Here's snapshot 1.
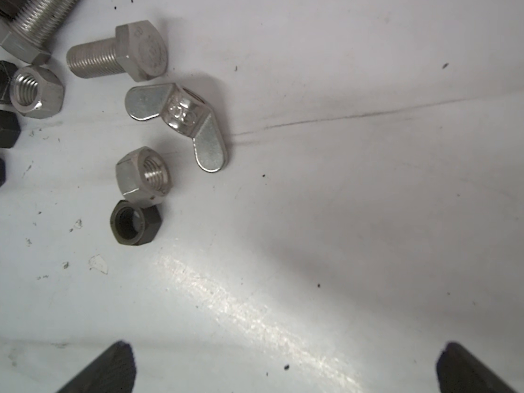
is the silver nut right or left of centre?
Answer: left
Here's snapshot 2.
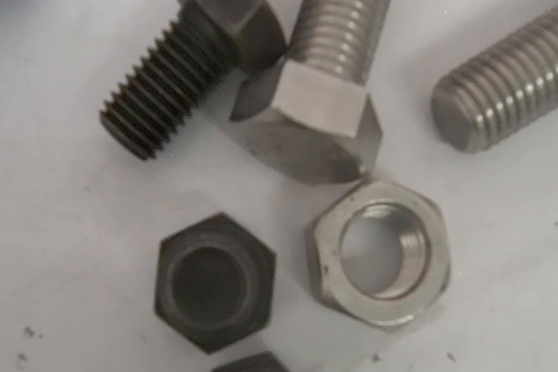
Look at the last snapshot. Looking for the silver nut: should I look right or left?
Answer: right
